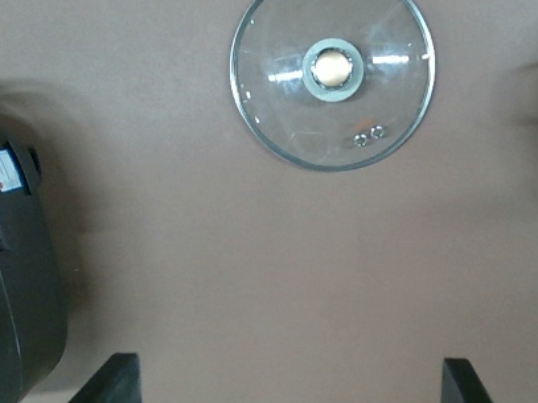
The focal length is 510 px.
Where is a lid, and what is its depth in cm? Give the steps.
Location: (333, 50)
Edge pixels: (231, 67), (434, 67)
Apparent size = 434 - 231 = 203 px
Real size: about 23.9 cm
Distance = focal length * real size / apparent size = 510 * 23.9 / 203 = 60.0 cm
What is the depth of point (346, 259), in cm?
64.8
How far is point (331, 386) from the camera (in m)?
0.68
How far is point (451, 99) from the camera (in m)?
0.61
